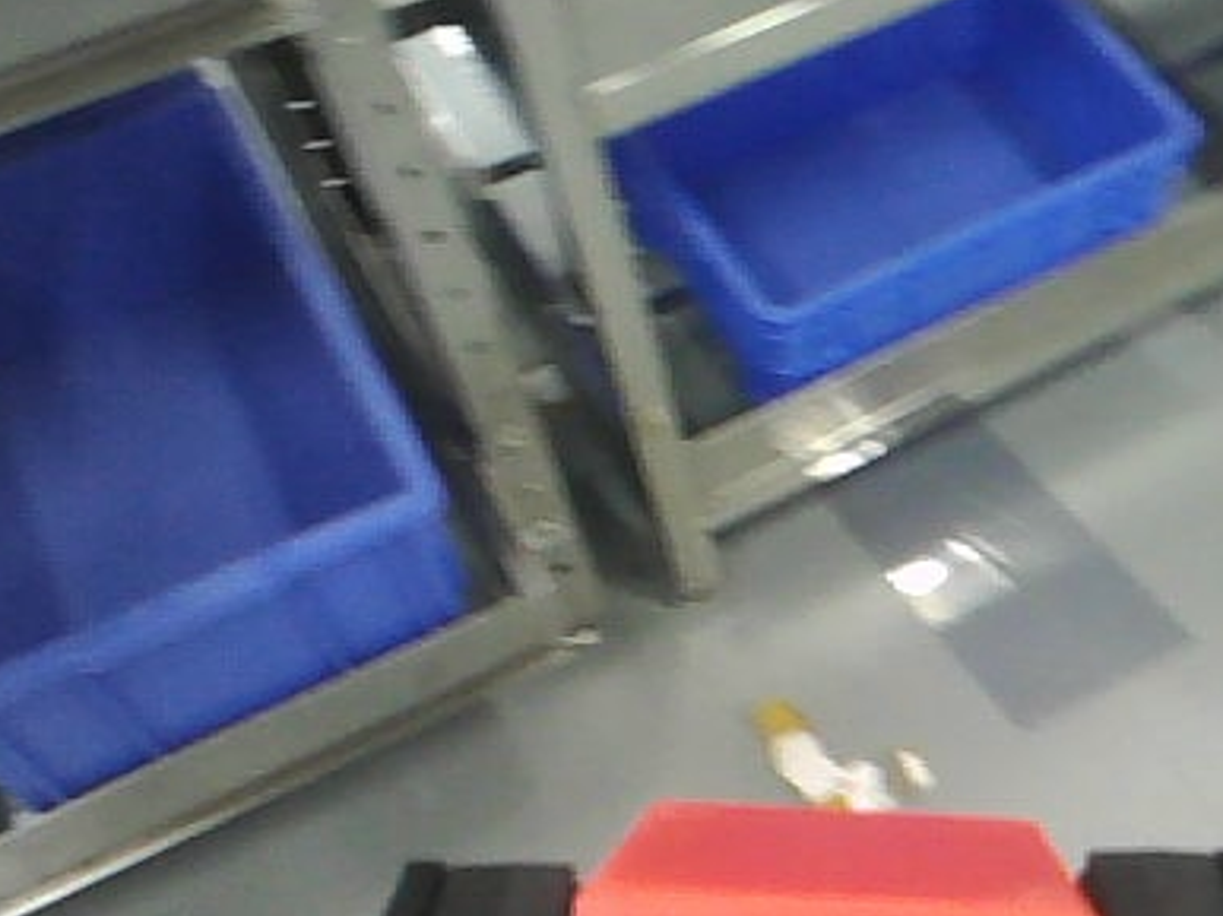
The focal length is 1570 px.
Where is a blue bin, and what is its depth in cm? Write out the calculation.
Position in the image: (885, 182)
Edge pixels: (686, 273), (1143, 66)
Apparent size = sqrt((1143 - 686)^2 + (273 - 66)^2) = 502 px
True size ≈ 44.3 cm
Depth = focal length * true size / apparent size = 1570 * 44.3 / 502 = 138.5 cm
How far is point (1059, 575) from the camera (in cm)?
137.6
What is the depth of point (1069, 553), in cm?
139.0
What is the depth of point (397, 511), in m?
1.051
